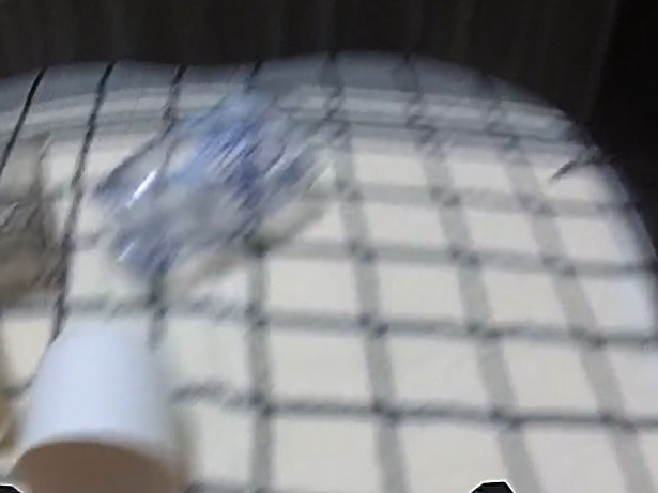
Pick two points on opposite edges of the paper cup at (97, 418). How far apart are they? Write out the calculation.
Physical span ≈ 6.0 cm
Edges: (24, 418), (172, 418)
Span in the image = 172 - 24 = 148 px
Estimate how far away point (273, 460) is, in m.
0.30
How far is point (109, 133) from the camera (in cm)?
47.7
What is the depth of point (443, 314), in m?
0.35
